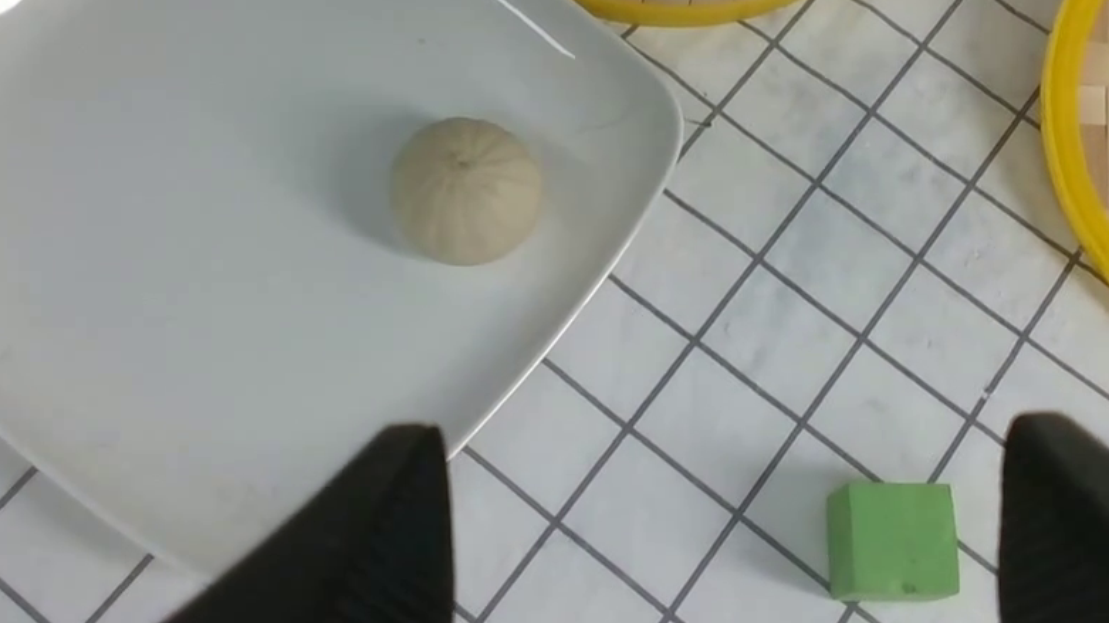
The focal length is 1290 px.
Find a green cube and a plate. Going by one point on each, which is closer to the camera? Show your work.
Green cube: at (892, 535), depth ≈ 41.0 cm
Plate: at (91, 188), depth ≈ 45.7 cm
Depths: 41.0 < 45.7
Answer: green cube
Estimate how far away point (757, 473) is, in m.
0.448
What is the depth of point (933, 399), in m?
0.467
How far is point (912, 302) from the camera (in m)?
0.481
